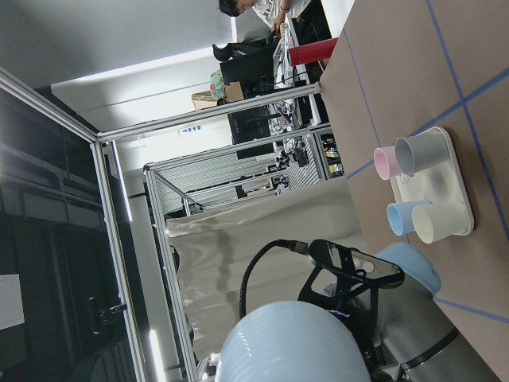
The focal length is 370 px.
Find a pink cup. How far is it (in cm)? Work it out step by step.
Position in the image: (384, 157)
Edge pixels: (382, 147), (391, 178)
Size in pixels = √((391 - 382)² + (178 - 147)²) = 32 px
Actual size ≈ 7.1 cm
Distance = focal length × actual size / size in pixels = 370 × 7.1 / 32 = 82.1 cm
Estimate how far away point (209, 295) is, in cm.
194.4
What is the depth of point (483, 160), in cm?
62.4
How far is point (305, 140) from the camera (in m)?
2.14
